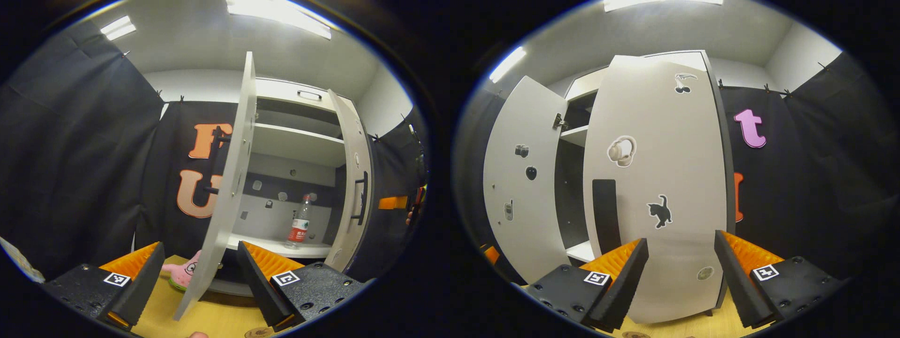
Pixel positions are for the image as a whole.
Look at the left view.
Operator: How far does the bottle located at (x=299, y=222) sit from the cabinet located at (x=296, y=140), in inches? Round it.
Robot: approximately 13 inches
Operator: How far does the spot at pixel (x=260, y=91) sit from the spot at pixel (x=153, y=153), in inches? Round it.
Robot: approximately 32 inches
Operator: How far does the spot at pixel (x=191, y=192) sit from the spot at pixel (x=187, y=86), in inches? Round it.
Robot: approximately 49 inches
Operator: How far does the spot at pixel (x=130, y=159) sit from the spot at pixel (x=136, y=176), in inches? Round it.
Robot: approximately 5 inches
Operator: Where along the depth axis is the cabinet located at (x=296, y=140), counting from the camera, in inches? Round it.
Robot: approximately 21 inches
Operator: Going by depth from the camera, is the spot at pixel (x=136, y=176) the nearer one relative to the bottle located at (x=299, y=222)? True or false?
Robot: false
